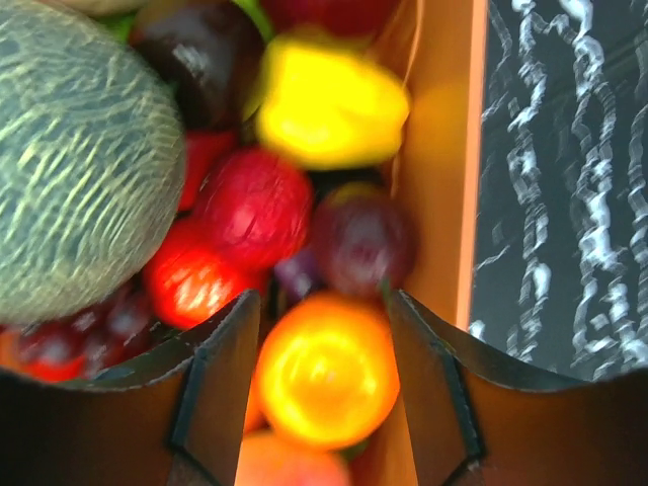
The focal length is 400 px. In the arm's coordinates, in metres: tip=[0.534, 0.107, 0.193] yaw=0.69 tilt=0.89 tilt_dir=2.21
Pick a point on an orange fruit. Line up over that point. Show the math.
Orange fruit: at (324, 375)
Where the gripper would land: (316, 281)
Error right in the picture ≈ 0.001 m
Error up in the picture ≈ -0.045 m
Picture right, in the arm's axes = (cos(yaw), sin(yaw)) = (cos(0.69), sin(0.69)) = (0.771, 0.637)
Picture up, in the arm's axes = (-sin(yaw), cos(yaw)) = (-0.637, 0.771)
Move = error right × picture right + error up × picture up = 0.001 × (0.771, 0.637) + (-0.045) × (-0.637, 0.771) = (0.029, -0.034) m
Target = tip + move = (0.534, 0.107) + (0.029, -0.034) = (0.563, 0.073) m
Distance to move = √(0.029² + (-0.034)²) = 0.045 m
Lined up before the move (within 0.02 m)? 0.045 ≥ 0.02, so no
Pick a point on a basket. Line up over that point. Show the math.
Basket: at (440, 152)
Where the gripper would land: (316, 281)
Error right in the picture ≈ 0.059 m
Error up in the picture ≈ 0.065 m
Picture right, in the arm's axes = (cos(yaw), sin(yaw)) = (cos(0.69), sin(0.69)) = (0.771, 0.637)
Picture up, in the arm's axes = (-sin(yaw), cos(yaw)) = (-0.637, 0.771)
Move = error right × picture right + error up × picture up = 0.059 × (0.771, 0.637) + 0.065 × (-0.637, 0.771) = (0.004, 0.088) m
Target = tip + move = (0.534, 0.107) + (0.004, 0.088) = (0.538, 0.195) m
Distance to move = √(0.004² + 0.088²) = 0.088 m
Lined up before the move (within 0.02 m)? 0.088 ≥ 0.02, so no
